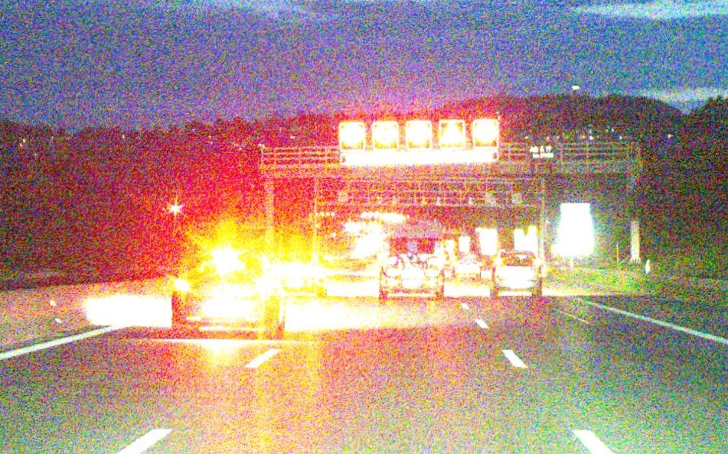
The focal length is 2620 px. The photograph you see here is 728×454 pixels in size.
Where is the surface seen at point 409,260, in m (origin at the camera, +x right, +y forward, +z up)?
(1.40, 79.39, -1.00)

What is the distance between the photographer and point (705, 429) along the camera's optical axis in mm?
21976

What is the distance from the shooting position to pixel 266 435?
2106cm

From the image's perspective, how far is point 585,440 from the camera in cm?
2051

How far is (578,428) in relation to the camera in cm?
2204

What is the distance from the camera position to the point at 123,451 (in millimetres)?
18938

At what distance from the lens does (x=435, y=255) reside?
260ft

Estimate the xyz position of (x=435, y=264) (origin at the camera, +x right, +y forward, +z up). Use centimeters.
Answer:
(218, 7926, -112)

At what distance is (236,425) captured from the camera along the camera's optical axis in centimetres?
2223

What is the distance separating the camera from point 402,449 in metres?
19.5

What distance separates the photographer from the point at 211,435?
20975 mm
